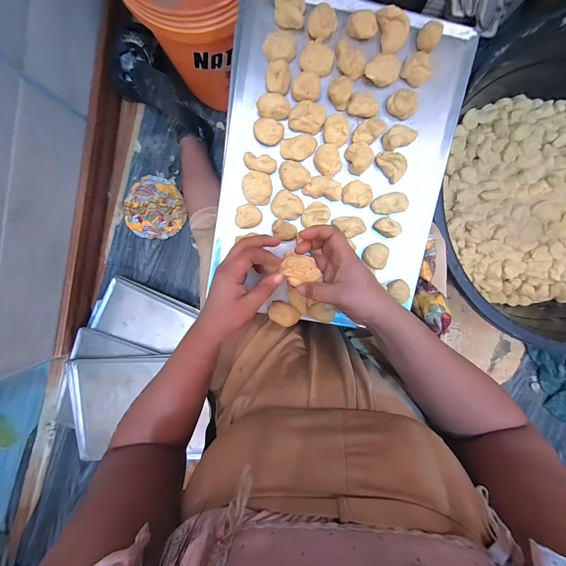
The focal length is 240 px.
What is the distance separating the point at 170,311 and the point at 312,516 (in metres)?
0.691

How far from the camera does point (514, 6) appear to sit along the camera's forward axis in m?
0.611

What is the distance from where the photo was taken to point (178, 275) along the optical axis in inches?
30.63

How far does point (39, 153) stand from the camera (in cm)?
53.0

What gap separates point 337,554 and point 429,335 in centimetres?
22.0

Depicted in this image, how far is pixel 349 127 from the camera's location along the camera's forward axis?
354 millimetres

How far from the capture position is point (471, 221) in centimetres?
65.6

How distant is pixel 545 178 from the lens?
24.95 inches

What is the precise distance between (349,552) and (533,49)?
3.074 feet

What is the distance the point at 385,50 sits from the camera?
0.333 m

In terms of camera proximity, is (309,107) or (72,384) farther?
(72,384)

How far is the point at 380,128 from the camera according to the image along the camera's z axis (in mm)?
336

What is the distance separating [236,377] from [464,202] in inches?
29.66

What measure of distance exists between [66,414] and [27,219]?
632mm

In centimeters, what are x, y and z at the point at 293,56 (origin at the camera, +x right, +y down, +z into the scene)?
(1.4, -31.6, 33.2)

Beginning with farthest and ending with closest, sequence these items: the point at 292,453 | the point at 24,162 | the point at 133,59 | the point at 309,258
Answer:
the point at 133,59, the point at 24,162, the point at 309,258, the point at 292,453

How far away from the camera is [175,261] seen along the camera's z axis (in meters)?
0.775

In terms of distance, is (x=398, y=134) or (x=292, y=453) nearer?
(x=292, y=453)

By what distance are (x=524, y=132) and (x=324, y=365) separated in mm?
823

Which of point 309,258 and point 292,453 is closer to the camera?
point 292,453

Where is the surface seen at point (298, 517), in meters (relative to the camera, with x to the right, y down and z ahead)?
(0.012, 0.180, 0.182)

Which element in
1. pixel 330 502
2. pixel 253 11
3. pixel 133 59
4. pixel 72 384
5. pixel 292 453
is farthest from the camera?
pixel 72 384

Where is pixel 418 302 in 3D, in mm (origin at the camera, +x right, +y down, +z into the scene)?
(224, 32, 394)
